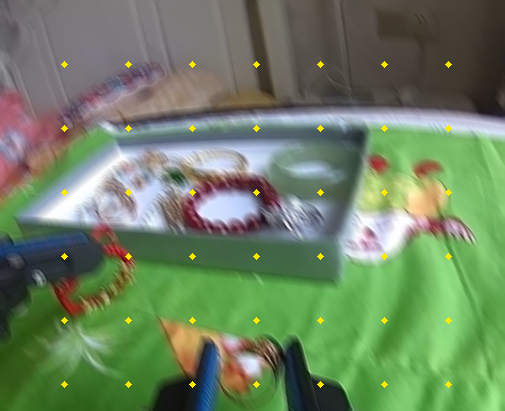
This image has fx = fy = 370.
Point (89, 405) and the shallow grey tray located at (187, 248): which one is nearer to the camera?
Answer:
point (89, 405)
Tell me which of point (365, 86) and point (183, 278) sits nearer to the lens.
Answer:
point (183, 278)
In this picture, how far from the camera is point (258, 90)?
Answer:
118.0 centimeters
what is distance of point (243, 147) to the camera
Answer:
37.0 centimeters
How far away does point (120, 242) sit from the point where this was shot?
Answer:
24.9 centimeters
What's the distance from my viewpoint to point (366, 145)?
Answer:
28.2 centimeters
